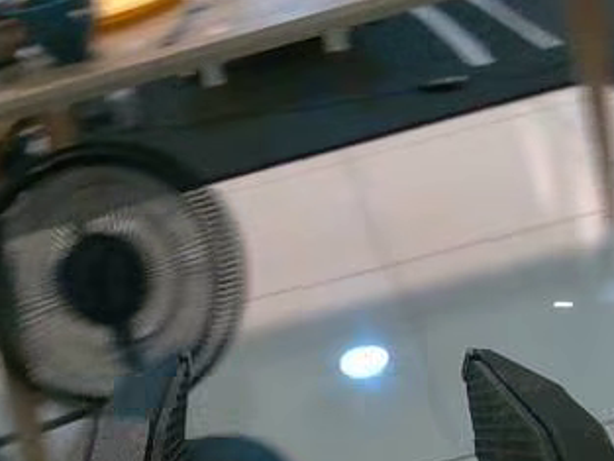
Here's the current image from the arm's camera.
Please tell me the depth of the spot at pixel (114, 14) as seen from the camera.
Answer: 88.3 cm.
Find the depth of the spot at pixel (16, 77).
Answer: 81.7 cm.
which is nearer, the spot at pixel (536, 430) or the spot at pixel (42, 0)
Answer: The spot at pixel (536, 430).
Which is nearer in depth, the spot at pixel (16, 53) or the spot at pixel (581, 446)?
Answer: The spot at pixel (581, 446).
Say the depth of the spot at pixel (10, 322).
Answer: 87.8 cm.
Work out how far the spot at pixel (114, 14) is from the spot at pixel (16, 53).
Answer: 11.6 cm.
